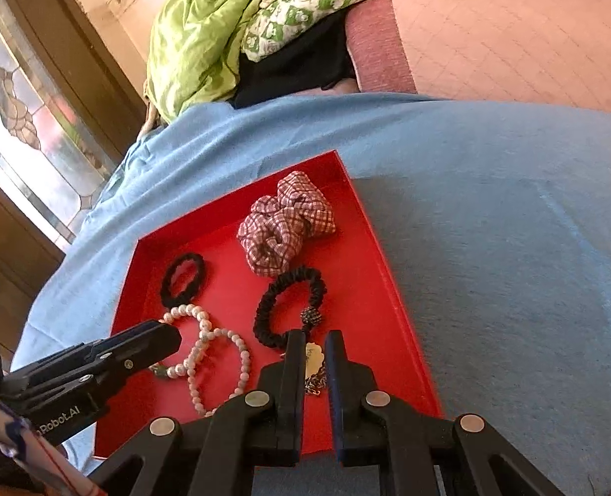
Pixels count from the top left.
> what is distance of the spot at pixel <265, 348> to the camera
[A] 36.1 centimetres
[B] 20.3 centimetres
B
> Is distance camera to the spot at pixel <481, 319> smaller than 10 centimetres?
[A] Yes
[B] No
B
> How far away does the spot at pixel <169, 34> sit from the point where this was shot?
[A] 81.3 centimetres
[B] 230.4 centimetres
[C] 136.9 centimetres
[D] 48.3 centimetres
D
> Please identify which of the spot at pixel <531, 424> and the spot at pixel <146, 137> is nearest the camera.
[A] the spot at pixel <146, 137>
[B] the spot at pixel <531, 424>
B
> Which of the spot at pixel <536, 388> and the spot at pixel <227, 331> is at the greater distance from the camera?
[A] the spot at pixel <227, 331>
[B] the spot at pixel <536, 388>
A
